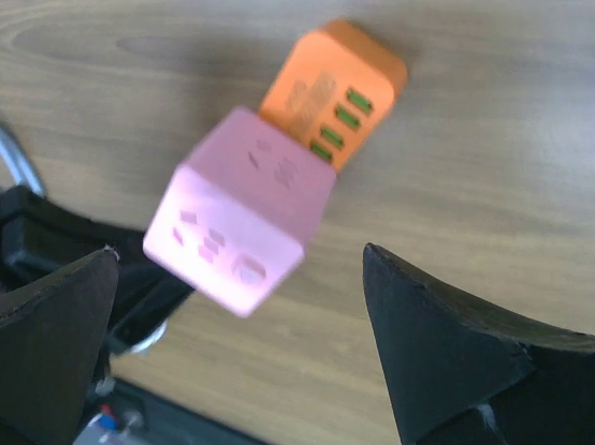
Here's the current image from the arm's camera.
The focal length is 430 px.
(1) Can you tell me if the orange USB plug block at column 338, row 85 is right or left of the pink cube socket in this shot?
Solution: Right.
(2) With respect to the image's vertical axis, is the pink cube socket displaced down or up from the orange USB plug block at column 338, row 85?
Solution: Down.
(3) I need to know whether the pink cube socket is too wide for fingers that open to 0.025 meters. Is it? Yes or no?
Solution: Yes.
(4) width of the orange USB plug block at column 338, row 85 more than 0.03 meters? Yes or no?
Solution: Yes.
